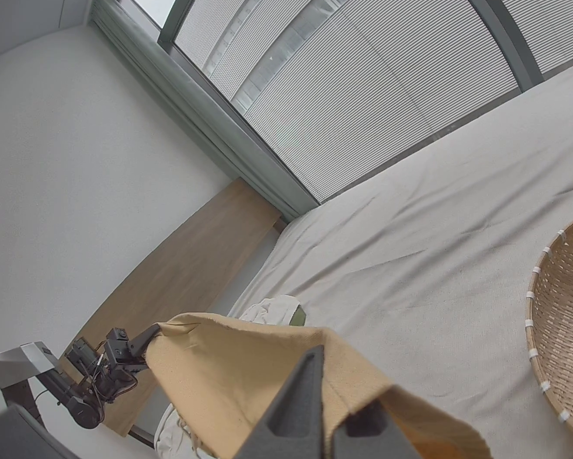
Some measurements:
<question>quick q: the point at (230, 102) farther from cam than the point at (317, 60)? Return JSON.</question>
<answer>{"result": true}</answer>
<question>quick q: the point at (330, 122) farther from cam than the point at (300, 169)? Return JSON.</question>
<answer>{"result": false}</answer>
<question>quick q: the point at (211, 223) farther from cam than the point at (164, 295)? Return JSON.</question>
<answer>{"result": true}</answer>
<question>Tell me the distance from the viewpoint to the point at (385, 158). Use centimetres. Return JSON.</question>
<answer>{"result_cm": 111.5}</answer>
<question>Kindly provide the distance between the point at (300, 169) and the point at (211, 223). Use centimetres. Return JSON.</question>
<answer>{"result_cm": 64.0}</answer>
